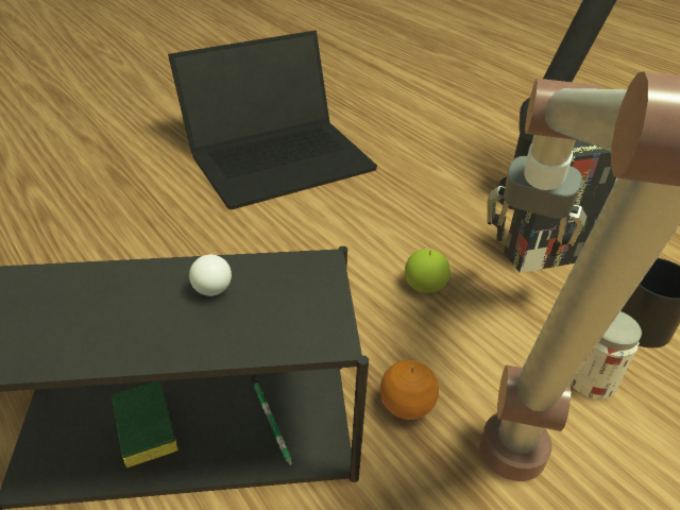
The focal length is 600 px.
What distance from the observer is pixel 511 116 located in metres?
1.440

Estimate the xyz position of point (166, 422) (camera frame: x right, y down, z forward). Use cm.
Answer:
(-20.7, 19.9, 71.2)

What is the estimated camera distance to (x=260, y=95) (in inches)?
50.34

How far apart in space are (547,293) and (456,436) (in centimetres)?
32.4

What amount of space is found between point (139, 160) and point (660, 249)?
1067 mm

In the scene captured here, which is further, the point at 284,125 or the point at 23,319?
the point at 284,125

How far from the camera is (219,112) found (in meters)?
1.248

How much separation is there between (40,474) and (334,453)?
337 millimetres

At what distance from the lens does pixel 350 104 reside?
146.7 centimetres

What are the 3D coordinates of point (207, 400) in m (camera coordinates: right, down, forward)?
(-0.170, 0.187, 0.771)

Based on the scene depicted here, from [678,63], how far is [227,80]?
131.8 cm

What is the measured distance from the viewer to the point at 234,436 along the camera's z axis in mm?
731

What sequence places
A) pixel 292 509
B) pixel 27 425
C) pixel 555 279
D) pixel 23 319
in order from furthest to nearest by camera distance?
1. pixel 555 279
2. pixel 27 425
3. pixel 292 509
4. pixel 23 319

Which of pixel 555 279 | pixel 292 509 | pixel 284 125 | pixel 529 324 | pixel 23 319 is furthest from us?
pixel 284 125

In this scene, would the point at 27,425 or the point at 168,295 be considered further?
the point at 27,425

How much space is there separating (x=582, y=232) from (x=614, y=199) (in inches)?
24.56

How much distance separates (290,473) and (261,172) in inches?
25.90

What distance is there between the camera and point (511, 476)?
27.42 inches

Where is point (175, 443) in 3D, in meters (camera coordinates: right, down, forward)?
(-0.193, 0.221, 0.703)

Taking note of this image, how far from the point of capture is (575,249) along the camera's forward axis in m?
0.993

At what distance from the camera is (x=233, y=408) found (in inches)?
29.98

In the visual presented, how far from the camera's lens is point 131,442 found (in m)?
0.690

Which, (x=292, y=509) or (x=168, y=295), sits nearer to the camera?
(x=168, y=295)
